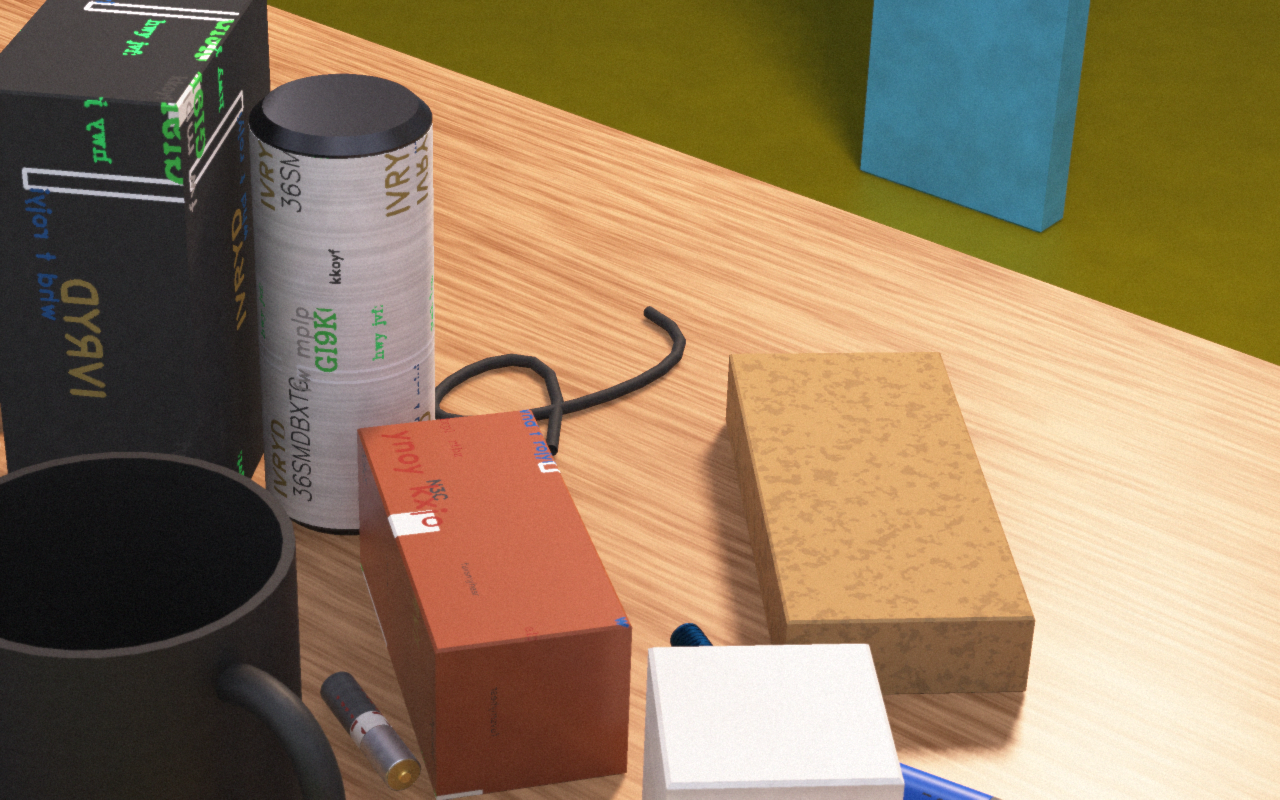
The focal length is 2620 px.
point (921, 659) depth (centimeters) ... 73.6
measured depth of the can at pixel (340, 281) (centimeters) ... 75.6
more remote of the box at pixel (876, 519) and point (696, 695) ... box at pixel (876, 519)
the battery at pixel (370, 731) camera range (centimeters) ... 70.4
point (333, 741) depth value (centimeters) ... 71.6
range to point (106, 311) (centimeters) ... 74.3
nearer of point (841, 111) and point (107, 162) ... point (107, 162)
